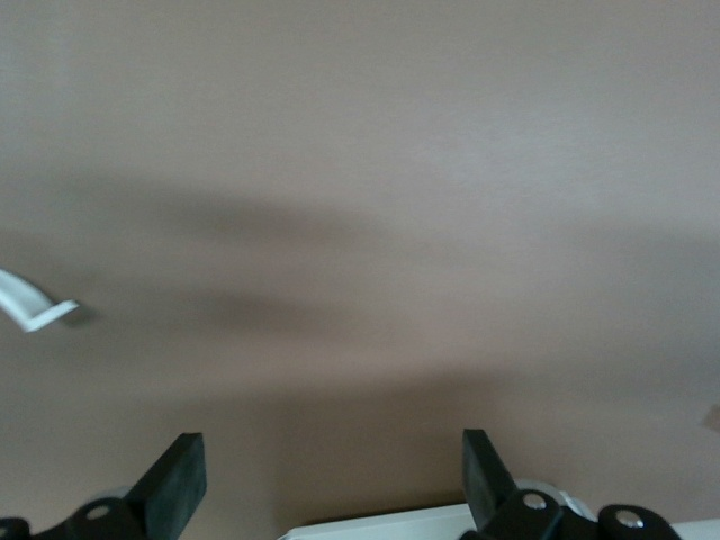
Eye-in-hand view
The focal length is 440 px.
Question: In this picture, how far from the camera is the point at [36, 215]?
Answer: 33.0 centimeters.

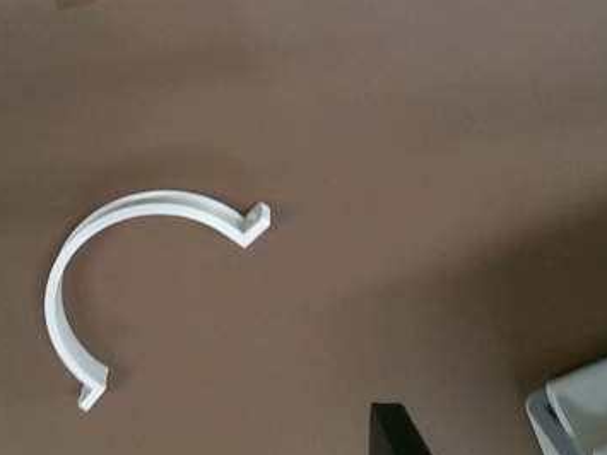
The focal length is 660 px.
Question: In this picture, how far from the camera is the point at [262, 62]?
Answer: 41.3 centimeters.

